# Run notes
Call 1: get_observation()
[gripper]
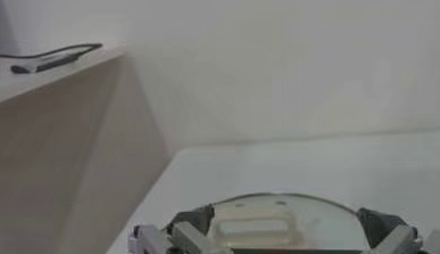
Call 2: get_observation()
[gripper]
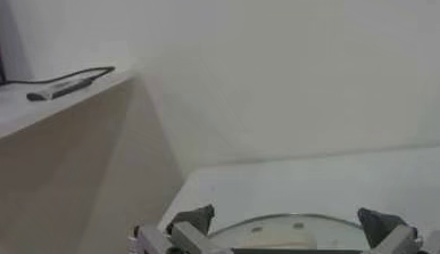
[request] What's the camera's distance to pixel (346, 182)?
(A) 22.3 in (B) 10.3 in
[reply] (A) 22.3 in
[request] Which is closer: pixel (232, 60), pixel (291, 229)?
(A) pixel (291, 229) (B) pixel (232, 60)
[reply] (A) pixel (291, 229)
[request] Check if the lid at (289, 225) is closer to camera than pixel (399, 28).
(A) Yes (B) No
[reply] (A) Yes
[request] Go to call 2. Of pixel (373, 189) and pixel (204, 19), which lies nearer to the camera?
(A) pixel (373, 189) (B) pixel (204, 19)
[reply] (A) pixel (373, 189)
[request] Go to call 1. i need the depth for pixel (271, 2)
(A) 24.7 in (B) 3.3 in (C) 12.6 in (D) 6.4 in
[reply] (A) 24.7 in
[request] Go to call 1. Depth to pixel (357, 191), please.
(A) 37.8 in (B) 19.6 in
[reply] (B) 19.6 in
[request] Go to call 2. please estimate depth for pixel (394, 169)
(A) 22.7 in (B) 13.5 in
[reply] (A) 22.7 in
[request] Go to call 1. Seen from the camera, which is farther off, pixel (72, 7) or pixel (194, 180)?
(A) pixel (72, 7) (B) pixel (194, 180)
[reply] (A) pixel (72, 7)
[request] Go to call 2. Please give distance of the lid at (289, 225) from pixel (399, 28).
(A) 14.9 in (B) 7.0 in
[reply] (A) 14.9 in
